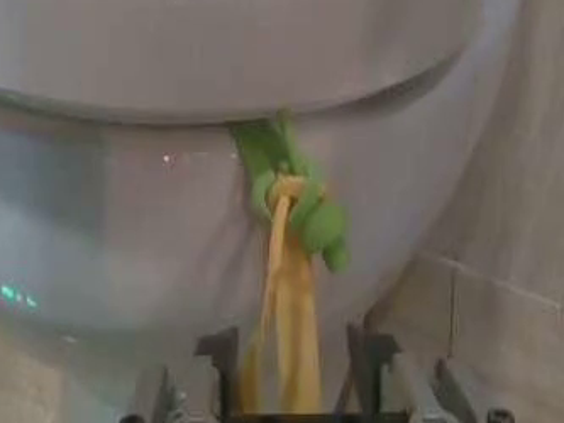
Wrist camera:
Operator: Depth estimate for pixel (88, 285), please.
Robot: It's 22.5 cm away.
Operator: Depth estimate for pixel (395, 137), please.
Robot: It's 24.1 cm away.
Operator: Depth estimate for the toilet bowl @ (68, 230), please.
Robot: It's 22.0 cm away.
